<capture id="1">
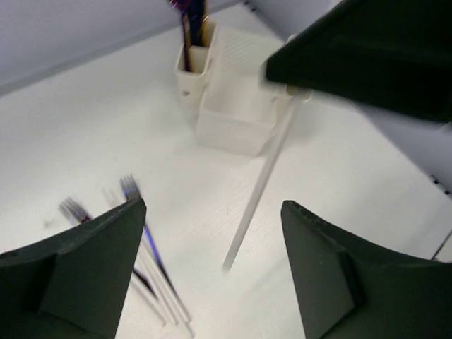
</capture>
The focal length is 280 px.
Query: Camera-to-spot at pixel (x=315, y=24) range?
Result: Approx. 0.116 meters
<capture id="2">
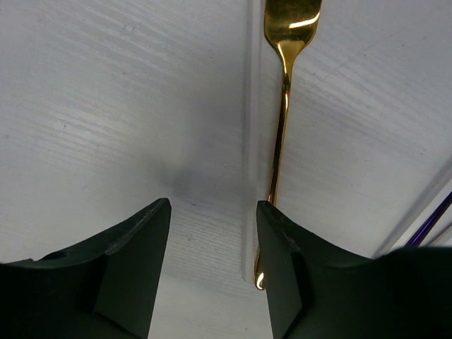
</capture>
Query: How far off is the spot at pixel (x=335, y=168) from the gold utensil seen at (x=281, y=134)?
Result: Approx. 0.039 meters
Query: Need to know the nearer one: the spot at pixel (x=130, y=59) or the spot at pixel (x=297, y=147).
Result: The spot at pixel (x=130, y=59)
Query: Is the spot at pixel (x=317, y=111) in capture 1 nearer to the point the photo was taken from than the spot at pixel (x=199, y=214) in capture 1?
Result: Nope
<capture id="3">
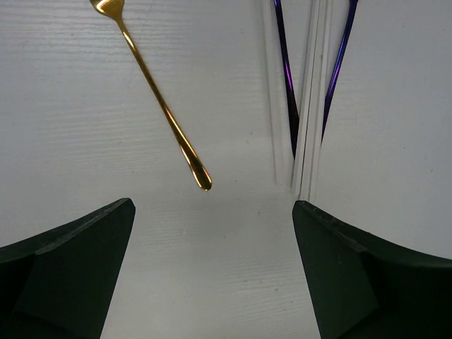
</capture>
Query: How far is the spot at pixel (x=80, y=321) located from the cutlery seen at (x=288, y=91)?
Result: Approx. 0.212 meters
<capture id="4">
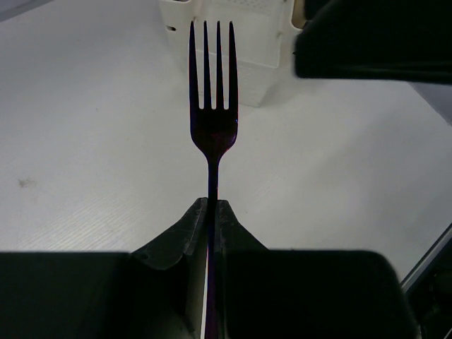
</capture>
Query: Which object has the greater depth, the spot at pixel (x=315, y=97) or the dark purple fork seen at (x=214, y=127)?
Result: The spot at pixel (x=315, y=97)
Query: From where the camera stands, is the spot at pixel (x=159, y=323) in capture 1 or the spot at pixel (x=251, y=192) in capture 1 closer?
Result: The spot at pixel (x=159, y=323) in capture 1
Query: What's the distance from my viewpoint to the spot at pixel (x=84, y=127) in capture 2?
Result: Approx. 0.138 meters
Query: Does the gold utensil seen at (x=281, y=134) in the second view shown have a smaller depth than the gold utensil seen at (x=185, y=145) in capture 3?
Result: Yep
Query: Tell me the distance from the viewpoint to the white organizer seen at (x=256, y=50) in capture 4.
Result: Approx. 0.477 meters
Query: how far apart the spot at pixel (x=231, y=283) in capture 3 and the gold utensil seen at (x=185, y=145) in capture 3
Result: Approx. 0.142 meters
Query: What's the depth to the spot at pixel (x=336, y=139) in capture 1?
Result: Approx. 0.567 meters
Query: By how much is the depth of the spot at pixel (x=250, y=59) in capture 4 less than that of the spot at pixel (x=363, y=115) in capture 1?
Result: 0.139 meters
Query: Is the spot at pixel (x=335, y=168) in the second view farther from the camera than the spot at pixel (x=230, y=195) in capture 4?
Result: Nope
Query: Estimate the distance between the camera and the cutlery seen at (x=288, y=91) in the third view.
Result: Approx. 0.235 meters
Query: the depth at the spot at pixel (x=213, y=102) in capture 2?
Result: Approx. 0.135 meters
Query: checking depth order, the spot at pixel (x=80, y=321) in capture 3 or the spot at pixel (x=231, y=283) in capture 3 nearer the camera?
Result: The spot at pixel (x=80, y=321) in capture 3
